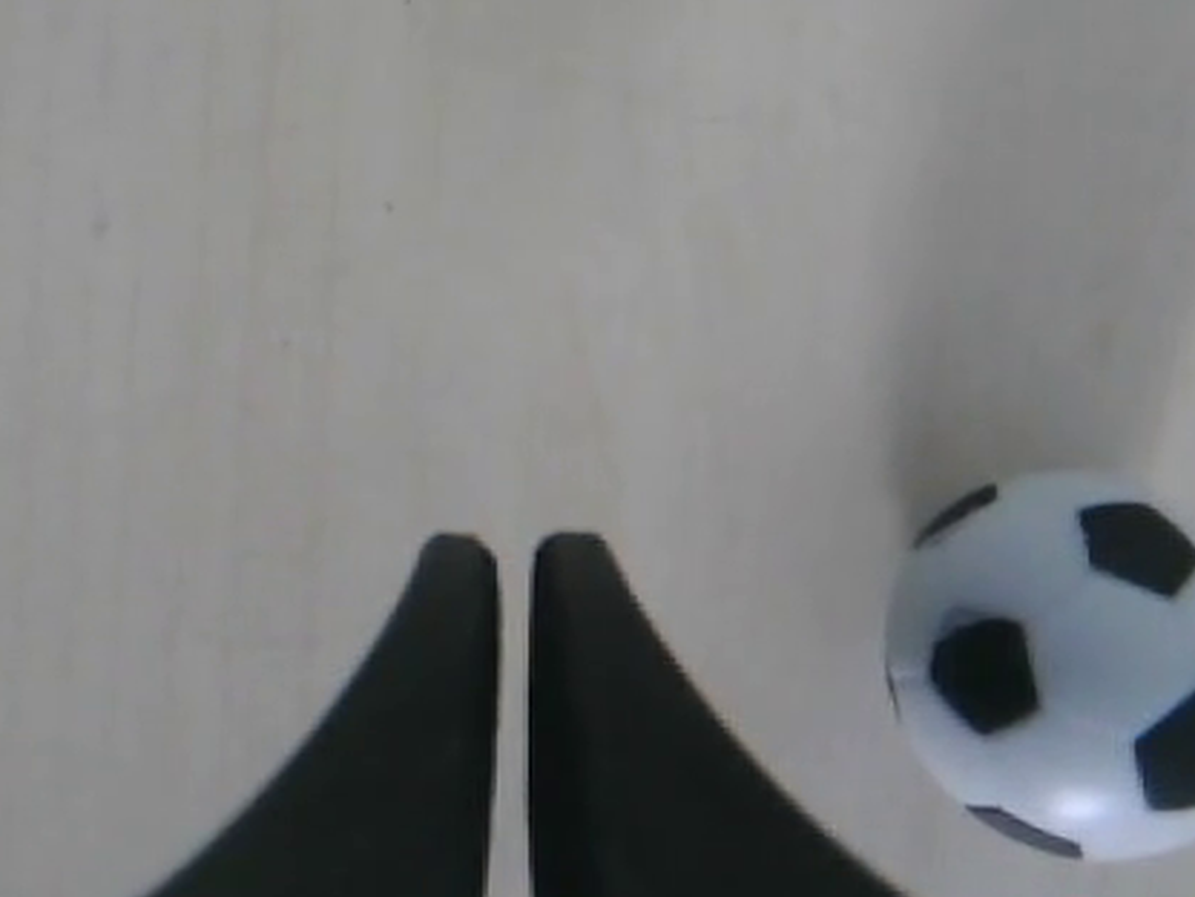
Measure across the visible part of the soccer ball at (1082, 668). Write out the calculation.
True span ~ 3.2 cm
Edge pixels: (978, 817), (1183, 526)
Apparent span = sqrt((1183 - 978)**2 + (817 - 526)**2) = 356 px
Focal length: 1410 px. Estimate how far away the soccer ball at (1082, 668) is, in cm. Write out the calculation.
Depth = focal length * true span / apparent span = 1410 * 3.2 / 356 = 12.7 cm
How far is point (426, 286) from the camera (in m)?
0.141
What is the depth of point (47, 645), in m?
0.140
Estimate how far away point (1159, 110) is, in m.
0.149
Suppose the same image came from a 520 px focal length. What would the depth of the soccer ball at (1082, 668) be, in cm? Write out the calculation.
Depth = focal length * true span / apparent span = 520 * 3.2 / 356 = 4.7 cm
